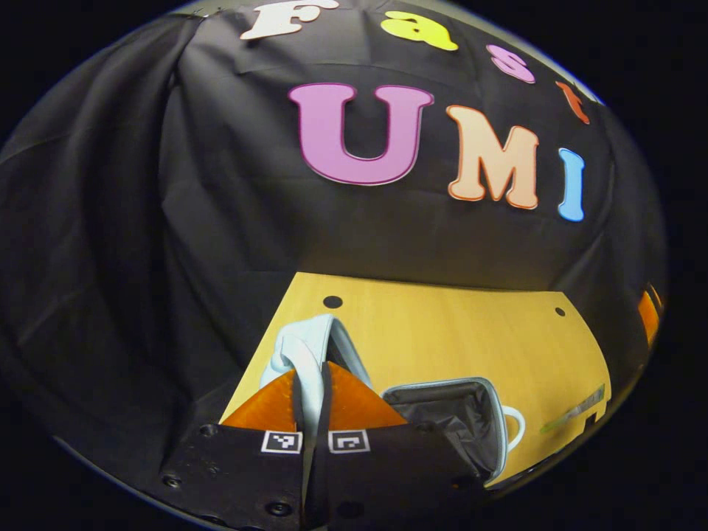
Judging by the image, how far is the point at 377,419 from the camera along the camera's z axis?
80mm

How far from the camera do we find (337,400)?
0.308 ft

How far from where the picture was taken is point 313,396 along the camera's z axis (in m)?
0.103

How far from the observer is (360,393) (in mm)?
101

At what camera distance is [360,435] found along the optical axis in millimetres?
63

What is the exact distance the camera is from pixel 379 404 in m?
0.092
